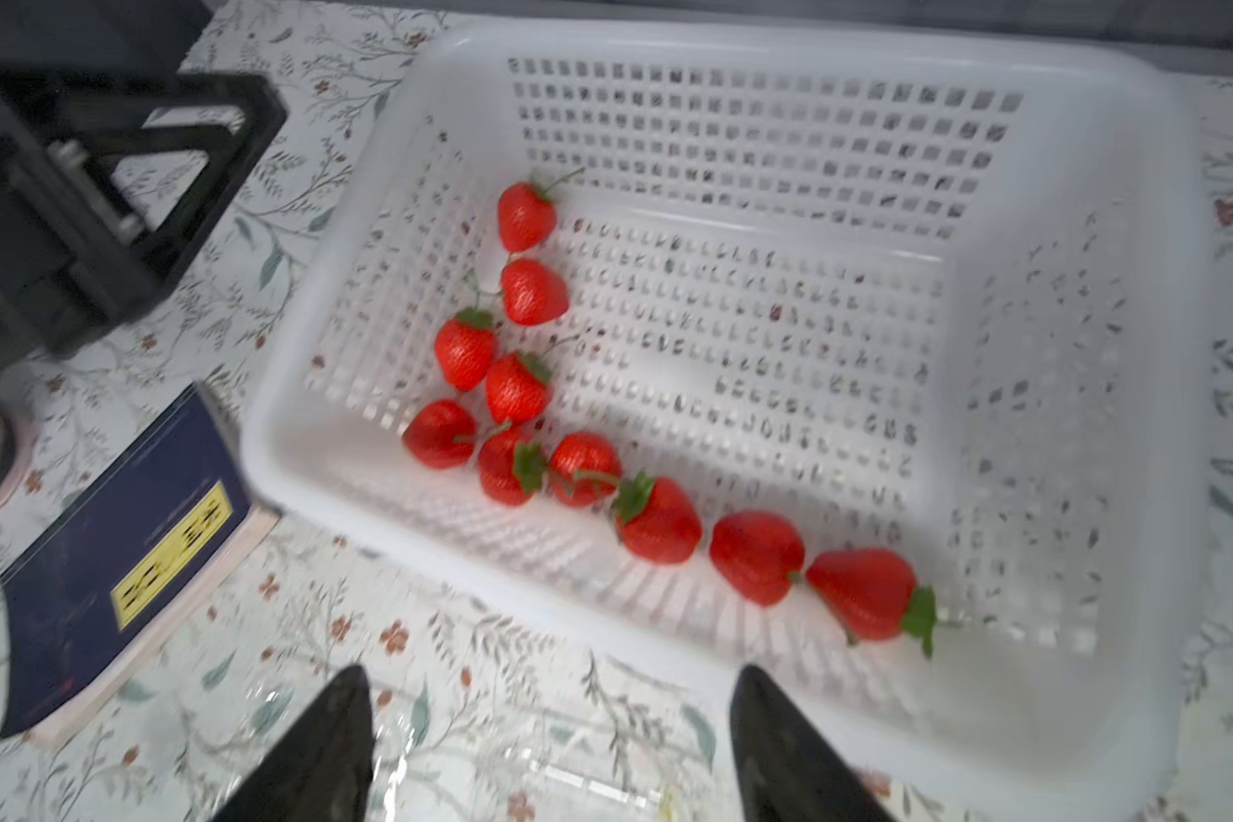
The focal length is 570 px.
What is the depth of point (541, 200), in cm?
35.7
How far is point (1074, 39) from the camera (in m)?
0.353
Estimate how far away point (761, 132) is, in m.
0.292
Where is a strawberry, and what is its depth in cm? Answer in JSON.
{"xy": [758, 548], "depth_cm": 25.8}
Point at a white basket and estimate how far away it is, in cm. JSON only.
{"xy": [875, 246], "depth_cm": 32.1}
